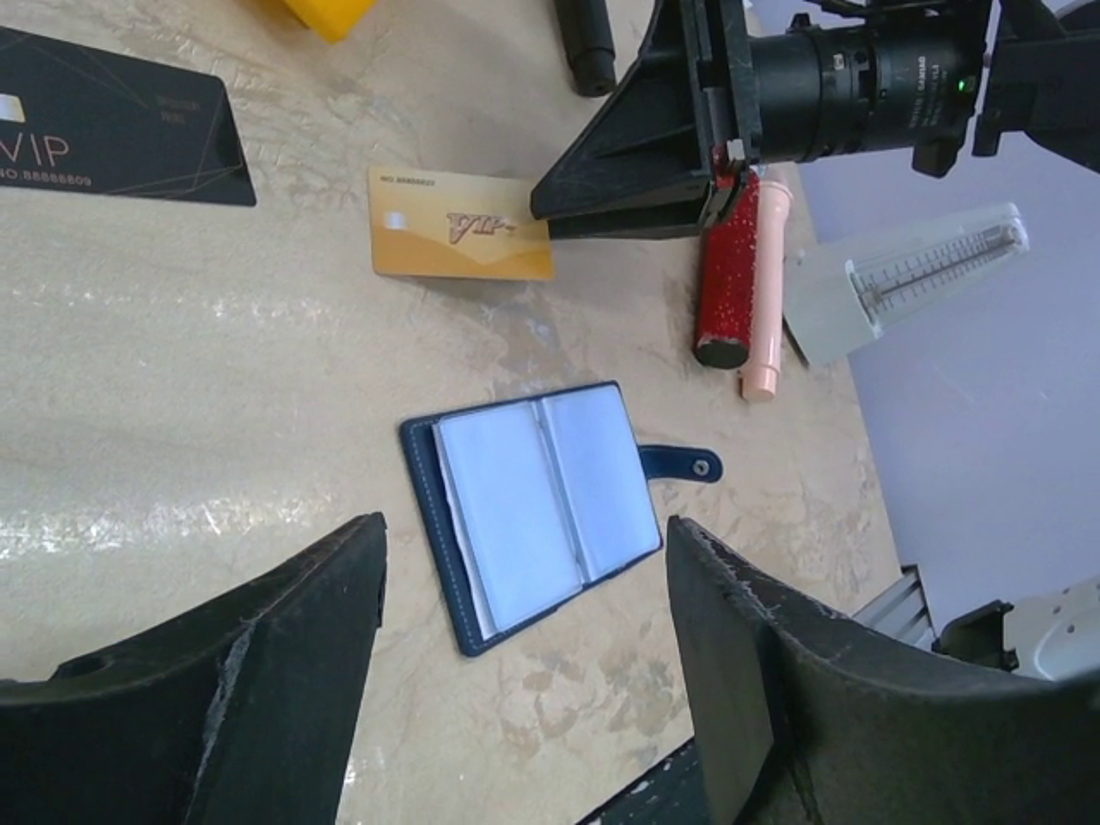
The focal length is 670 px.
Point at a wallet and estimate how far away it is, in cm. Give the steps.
Position in the image: (533, 494)
Edges: (545, 396), (597, 583)
Size in the image = √((597 - 545)² + (583 - 396)²) = 194 px
Physical size ≈ 9.8 cm
Depth = focal length · physical size / size in the image = 670 · 9.8 / 194 = 33.8 cm
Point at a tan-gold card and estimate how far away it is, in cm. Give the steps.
Position in the image: (440, 224)
Edges: (372, 220), (547, 228)
Size in the image = √((547 - 372)² + (228 - 220)²) = 175 px
Physical size ≈ 8.6 cm
Depth = focal length · physical size / size in the image = 670 · 8.6 / 175 = 32.9 cm
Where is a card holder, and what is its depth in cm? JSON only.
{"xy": [662, 463], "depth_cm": 39.9}
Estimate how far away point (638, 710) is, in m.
0.355
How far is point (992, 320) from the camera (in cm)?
70.0
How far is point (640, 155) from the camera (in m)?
0.299
